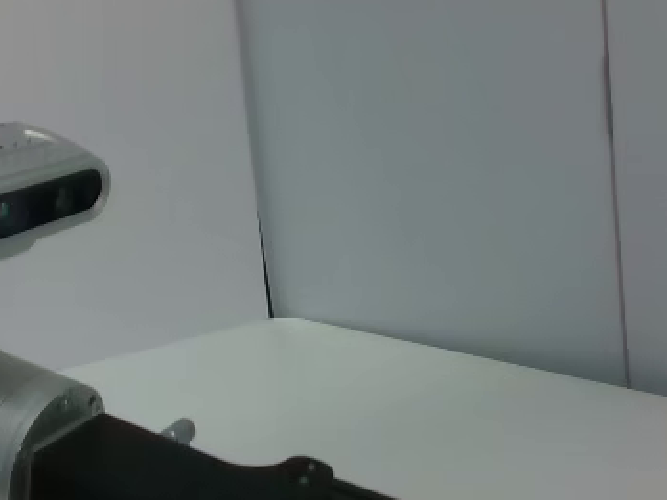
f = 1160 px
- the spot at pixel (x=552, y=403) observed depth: 711 millimeters.
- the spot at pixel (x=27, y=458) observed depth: 386 millimeters.
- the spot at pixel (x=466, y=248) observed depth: 836 millimeters.
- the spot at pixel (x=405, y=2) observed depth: 835 millimeters.
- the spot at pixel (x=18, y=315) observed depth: 905 millimeters.
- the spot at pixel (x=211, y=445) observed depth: 695 millimeters.
